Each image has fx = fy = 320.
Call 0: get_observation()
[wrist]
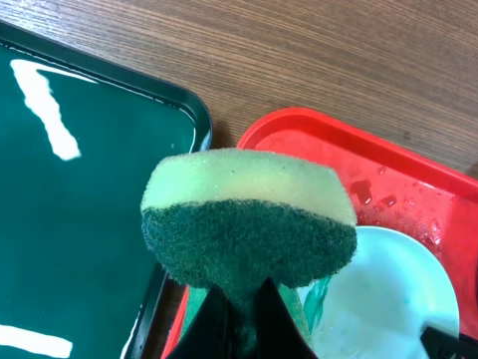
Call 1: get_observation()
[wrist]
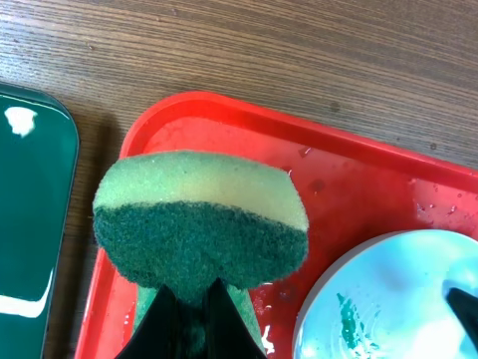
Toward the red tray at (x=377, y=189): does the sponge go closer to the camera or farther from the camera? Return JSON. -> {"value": "farther"}
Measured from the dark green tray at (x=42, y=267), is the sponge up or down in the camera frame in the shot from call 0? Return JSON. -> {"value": "up"}
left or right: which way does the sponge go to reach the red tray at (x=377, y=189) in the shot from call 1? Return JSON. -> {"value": "right"}
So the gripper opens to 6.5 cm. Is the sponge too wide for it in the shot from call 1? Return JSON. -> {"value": false}
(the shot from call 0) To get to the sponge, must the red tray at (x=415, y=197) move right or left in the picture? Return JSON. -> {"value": "left"}
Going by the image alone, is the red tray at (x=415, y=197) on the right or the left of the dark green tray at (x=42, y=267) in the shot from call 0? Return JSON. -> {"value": "right"}
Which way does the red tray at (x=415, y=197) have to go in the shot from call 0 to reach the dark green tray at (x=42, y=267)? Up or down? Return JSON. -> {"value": "down"}
